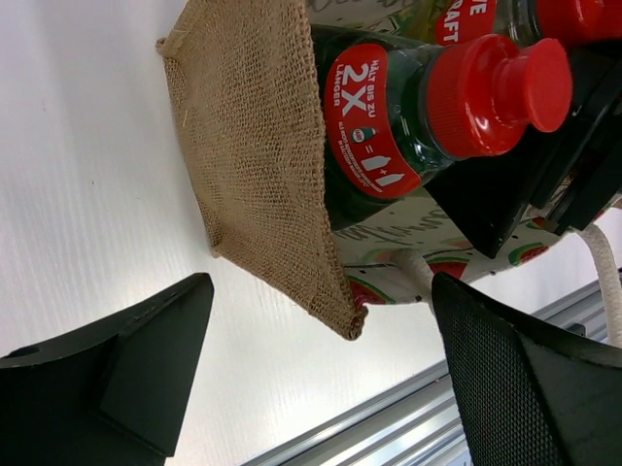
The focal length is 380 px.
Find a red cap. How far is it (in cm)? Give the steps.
Location: (491, 87)
Opposite edges: (427, 99), (570, 90)
Apparent size = sqrt((570 - 427)^2 + (99 - 90)^2) = 143 px
True size: about 3.3 cm
Depth = focal length * true size / apparent size = 380 * 3.3 / 143 = 8.8 cm
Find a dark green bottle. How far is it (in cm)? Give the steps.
Location: (413, 107)
Opposite edges: (327, 128), (566, 109)
Apparent size = sqrt((566 - 327)^2 + (128 - 109)^2) = 240 px
True size: about 6.3 cm
Depth = focal length * true size / apparent size = 380 * 6.3 / 240 = 10.0 cm
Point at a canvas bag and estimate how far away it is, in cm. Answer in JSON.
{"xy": [240, 67], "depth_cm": 14.5}
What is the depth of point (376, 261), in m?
0.164
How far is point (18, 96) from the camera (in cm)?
19.6
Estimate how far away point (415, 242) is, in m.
0.183
